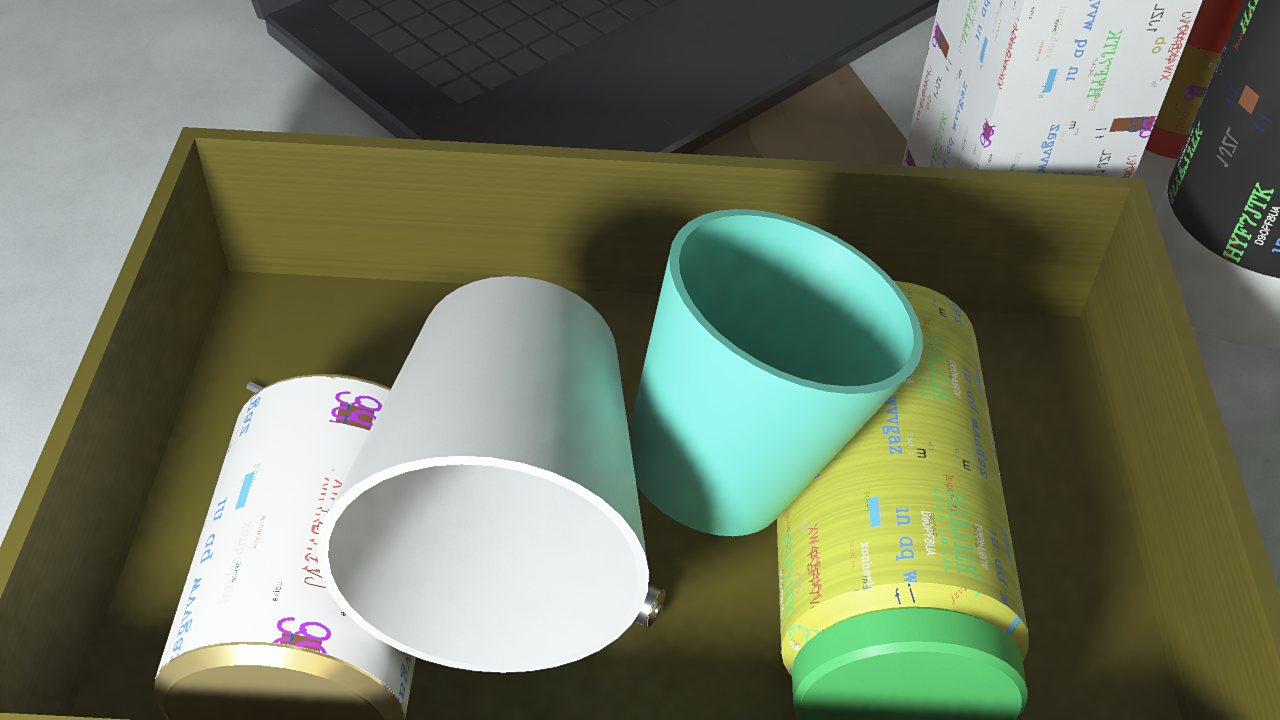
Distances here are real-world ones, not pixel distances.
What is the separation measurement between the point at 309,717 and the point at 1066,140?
1.174ft

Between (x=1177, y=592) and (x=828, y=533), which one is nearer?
(x=828, y=533)

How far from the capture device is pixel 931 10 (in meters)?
0.737

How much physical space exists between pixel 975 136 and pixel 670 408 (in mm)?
216

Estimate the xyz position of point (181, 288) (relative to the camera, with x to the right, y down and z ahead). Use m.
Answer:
(-0.178, -0.028, 0.527)

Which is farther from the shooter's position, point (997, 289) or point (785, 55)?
point (785, 55)

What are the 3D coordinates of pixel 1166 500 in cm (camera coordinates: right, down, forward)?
(18.6, 5.0, 48.0)

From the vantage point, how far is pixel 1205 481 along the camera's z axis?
0.448 metres

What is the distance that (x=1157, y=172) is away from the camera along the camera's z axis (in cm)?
66.1

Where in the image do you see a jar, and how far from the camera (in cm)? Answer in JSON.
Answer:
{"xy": [908, 554], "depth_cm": 40.6}

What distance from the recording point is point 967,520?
1.375 feet

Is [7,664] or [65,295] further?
[65,295]

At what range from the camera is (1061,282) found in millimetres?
571

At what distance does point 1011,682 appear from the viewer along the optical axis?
1.311 ft

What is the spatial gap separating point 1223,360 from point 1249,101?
11.5cm

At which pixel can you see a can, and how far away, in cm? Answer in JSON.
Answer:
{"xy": [270, 579], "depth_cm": 39.4}

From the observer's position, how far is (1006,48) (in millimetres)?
507

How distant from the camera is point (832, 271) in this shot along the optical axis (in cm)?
43.4
